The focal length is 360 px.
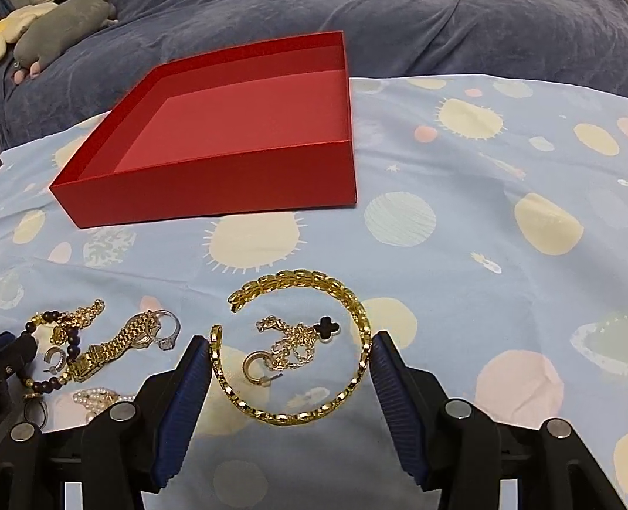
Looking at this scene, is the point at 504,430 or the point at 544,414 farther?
the point at 544,414

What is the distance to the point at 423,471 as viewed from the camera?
66mm

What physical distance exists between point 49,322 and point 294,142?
0.24 m

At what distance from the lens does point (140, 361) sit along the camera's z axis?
181mm

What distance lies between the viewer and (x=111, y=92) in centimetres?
78.4

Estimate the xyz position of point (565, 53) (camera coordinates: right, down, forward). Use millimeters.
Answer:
(613, -469, 603)

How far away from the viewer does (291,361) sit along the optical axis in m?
0.17

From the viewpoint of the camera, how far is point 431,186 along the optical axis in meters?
0.24

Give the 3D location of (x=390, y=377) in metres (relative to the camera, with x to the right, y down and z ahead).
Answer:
(0.022, 0.036, 0.099)

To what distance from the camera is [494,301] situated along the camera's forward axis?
7.04 inches

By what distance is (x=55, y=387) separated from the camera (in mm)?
171

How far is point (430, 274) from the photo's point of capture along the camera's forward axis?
0.646ft

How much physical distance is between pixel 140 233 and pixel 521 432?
0.853 ft

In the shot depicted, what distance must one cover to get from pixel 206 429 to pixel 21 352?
134mm

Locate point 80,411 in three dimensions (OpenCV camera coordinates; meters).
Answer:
(-0.132, 0.092, 0.161)

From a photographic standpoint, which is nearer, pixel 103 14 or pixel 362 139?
pixel 362 139

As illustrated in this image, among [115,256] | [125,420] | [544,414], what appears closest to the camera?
[125,420]

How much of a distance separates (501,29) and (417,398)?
33.64 inches

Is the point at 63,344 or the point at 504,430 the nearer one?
the point at 504,430

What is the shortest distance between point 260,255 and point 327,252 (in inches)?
1.62

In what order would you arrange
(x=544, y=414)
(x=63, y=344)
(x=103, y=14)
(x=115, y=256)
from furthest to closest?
(x=103, y=14) > (x=115, y=256) > (x=63, y=344) > (x=544, y=414)

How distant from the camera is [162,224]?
0.25 metres

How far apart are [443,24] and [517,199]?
0.65m
